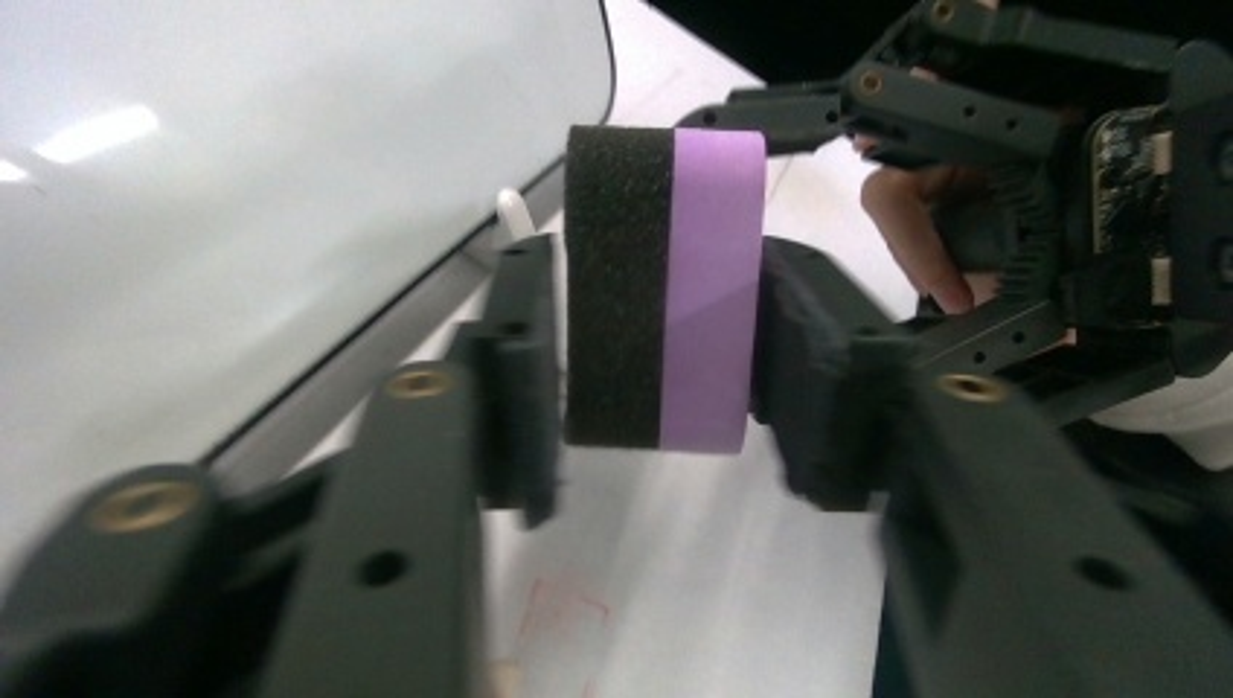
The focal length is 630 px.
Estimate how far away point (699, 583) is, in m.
0.207
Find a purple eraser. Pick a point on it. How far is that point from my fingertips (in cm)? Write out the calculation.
Where the fingertips would meet: pixel (644, 322), depth ≈ 10.8 cm
Purple eraser: pixel (722, 155), depth ≈ 9.7 cm
Forward = object depth - fingertip depth = 9.7 - 10.8 = -1.1 cm
Right of the fingertips ≈ 1.2 cm
Down from the fingertips ≈ -2.5 cm
Distance = √(forward² + right² + down²) = √((-1.1)² + 1.2² + (-2.5)²) = 3.0 cm
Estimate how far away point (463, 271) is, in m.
0.242
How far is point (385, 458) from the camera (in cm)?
6.4
